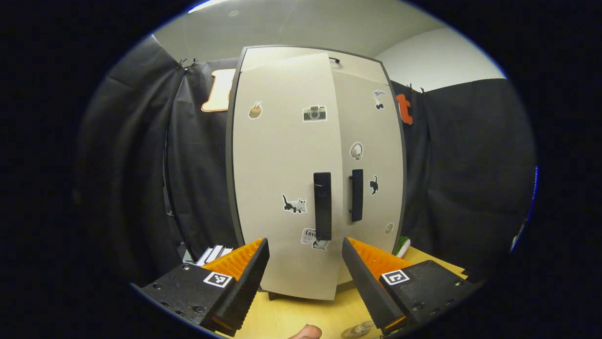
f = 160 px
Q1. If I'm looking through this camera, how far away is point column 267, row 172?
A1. 30.0 cm

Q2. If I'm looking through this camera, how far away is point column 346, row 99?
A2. 36.4 cm

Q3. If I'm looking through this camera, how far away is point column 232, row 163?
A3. 32.7 cm

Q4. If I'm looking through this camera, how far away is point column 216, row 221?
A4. 64.0 cm

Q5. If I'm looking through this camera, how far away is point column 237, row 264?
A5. 8.8 cm

